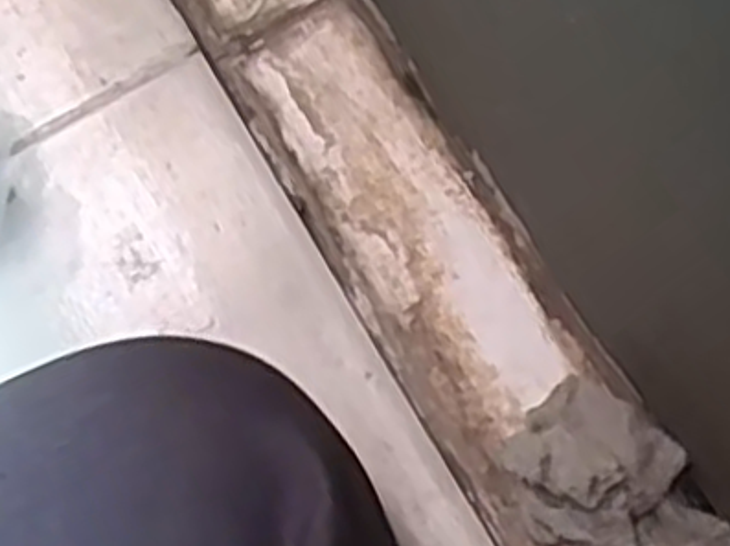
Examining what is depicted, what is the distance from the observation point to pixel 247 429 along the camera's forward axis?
317 mm

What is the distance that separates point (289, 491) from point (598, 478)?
13.8cm

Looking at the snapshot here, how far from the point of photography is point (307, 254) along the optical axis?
0.467 metres

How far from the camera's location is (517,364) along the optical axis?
460mm

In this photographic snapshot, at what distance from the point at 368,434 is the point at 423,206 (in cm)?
10.1

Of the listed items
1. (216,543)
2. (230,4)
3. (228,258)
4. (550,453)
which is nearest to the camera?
(216,543)

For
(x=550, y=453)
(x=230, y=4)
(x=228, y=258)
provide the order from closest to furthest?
(x=550, y=453) < (x=228, y=258) < (x=230, y=4)

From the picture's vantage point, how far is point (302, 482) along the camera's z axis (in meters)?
0.312

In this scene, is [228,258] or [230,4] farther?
[230,4]

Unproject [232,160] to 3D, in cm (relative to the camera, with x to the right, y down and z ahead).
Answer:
(-5.5, -4.6, 48.8)

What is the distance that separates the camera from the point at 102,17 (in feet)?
1.704

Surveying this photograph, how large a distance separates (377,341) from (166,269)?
89mm

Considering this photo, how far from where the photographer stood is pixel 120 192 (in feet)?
1.591

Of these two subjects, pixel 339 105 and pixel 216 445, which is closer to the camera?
pixel 216 445

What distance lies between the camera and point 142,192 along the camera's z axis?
19.05 inches

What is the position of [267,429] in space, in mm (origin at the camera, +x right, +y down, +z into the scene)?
(-26, 41, 317)

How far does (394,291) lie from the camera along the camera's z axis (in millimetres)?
477

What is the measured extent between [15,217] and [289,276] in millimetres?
128

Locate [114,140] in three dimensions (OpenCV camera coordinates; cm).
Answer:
(-10.4, -5.5, 49.3)

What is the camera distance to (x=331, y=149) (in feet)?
1.646

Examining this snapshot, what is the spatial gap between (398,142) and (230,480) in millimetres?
224

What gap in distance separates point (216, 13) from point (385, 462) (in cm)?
21.6

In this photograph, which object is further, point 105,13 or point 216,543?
point 105,13
